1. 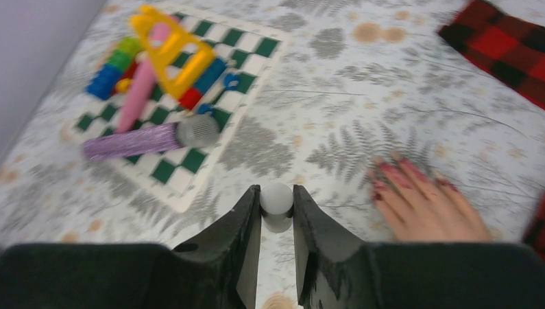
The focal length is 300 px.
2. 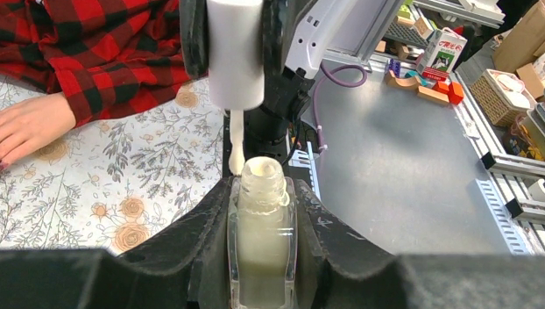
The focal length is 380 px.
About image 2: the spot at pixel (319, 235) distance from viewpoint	9.1 cm
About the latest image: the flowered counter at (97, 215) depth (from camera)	45.9 cm
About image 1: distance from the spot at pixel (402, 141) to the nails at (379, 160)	3.9 cm
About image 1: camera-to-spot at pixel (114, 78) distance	52.7 cm
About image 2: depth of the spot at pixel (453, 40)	85.6 cm
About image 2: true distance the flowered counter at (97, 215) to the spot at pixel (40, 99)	17.7 cm
